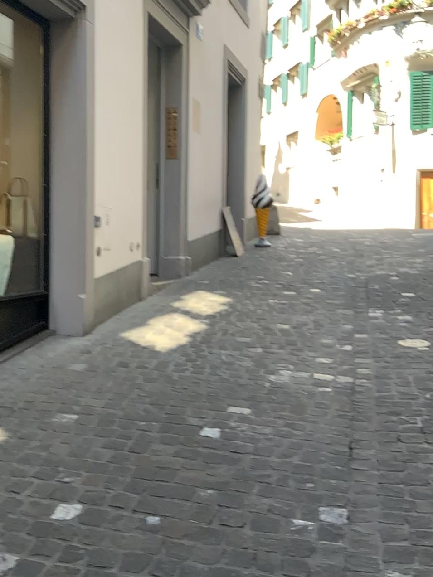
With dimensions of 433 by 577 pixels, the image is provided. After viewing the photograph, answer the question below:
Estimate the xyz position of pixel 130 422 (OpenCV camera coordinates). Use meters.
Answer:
(-0.38, 0.60, 3.25)

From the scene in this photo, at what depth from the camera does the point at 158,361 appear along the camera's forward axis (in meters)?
4.15

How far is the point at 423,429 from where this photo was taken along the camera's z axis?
3192 millimetres

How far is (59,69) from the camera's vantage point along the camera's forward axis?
473 centimetres

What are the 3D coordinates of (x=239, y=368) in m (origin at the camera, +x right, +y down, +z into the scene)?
(0.13, 0.44, 4.06)

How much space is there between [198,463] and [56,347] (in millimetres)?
1765

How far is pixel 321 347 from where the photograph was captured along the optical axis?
14.6 feet

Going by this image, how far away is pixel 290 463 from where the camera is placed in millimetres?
2882

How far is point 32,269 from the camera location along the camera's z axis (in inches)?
191

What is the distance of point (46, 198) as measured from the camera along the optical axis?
4.91 meters

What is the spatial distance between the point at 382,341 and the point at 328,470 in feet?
6.14

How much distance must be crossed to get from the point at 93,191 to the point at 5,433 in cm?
211

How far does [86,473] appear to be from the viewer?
2.74m

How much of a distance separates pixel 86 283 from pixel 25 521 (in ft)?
8.30

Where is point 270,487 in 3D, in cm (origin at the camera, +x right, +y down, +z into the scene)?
(19, 72, 269)

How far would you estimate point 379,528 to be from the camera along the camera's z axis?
242cm
